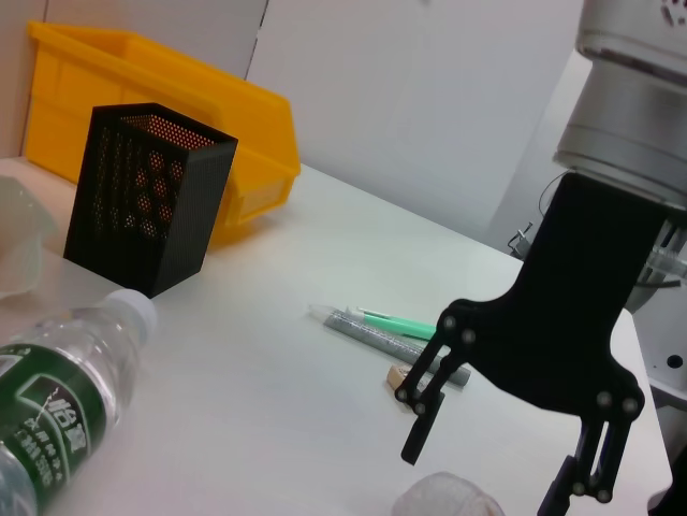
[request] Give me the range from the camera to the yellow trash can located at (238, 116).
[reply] Around 63.8 centimeters.
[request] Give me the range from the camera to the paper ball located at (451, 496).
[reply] Around 33.5 centimeters.
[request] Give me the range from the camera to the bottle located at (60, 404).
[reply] Around 24.5 centimeters.
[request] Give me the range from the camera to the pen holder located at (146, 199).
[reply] Around 42.5 centimeters.
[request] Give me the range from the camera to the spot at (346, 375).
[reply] Around 44.5 centimeters.
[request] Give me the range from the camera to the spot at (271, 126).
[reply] Around 63.2 centimeters.
